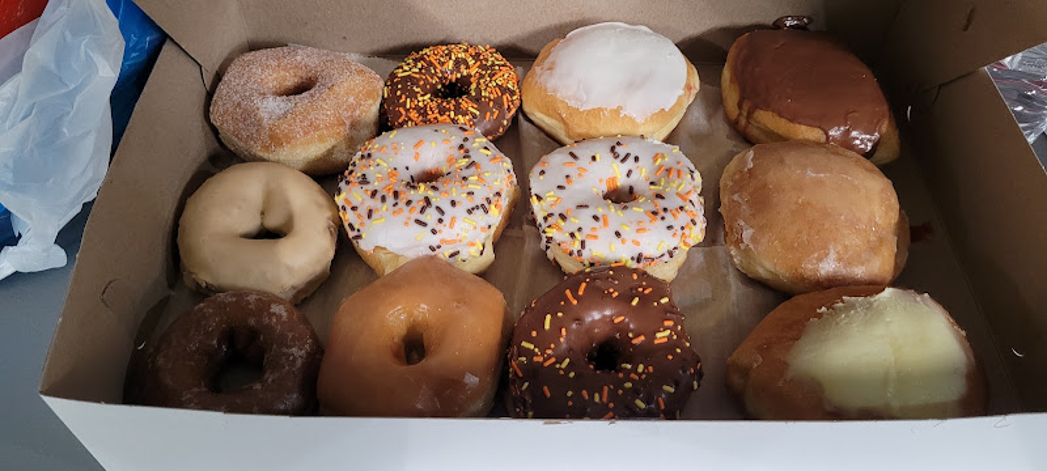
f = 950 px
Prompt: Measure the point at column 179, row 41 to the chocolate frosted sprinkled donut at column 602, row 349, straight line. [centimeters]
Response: 28.3 cm.

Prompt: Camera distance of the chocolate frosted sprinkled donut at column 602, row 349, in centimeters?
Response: 46.7 cm.

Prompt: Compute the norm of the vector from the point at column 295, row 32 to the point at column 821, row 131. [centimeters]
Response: 31.9 cm.

